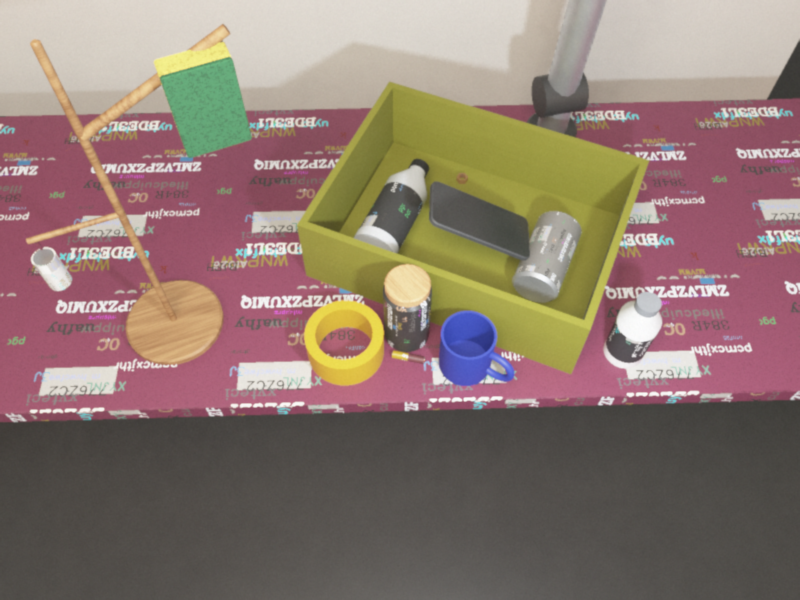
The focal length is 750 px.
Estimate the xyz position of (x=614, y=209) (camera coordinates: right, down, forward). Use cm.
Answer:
(32.7, -13.8, 114.2)

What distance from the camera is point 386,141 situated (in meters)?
1.192

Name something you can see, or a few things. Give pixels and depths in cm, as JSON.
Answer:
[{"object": "jar", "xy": [407, 307], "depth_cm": 92.8}, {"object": "phone", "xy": [478, 221], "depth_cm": 101.3}]

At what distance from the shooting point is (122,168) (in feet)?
3.946

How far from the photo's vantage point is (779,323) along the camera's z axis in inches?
41.28

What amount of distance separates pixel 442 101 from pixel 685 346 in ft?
1.622

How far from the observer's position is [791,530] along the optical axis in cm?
173.6

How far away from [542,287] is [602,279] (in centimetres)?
10.1

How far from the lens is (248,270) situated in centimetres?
109.7

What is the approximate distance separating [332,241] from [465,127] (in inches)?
11.86

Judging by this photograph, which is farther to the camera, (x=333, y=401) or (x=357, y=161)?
(x=357, y=161)

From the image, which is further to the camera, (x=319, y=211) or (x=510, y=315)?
(x=319, y=211)

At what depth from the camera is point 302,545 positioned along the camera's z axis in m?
1.719

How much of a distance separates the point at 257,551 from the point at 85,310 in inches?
34.14

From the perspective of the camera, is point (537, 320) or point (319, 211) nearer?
point (537, 320)

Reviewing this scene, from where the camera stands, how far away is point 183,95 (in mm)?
711

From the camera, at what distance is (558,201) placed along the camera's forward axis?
116.2cm

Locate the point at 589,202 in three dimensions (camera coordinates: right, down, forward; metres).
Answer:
(0.292, -0.150, 1.152)
